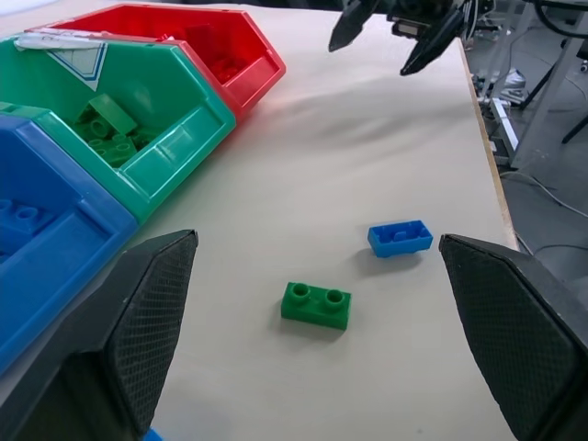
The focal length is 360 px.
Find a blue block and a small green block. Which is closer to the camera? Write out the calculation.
Blue block: at (402, 238), depth: about 20.5 cm
Small green block: at (101, 112), depth: about 27.0 cm
Compare the depths: 20.5 < 27.0
Closer to the camera: blue block
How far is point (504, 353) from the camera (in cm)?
7.1
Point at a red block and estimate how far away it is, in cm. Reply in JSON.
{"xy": [227, 48], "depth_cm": 35.8}
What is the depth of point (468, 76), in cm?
41.3
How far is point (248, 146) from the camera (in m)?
0.300
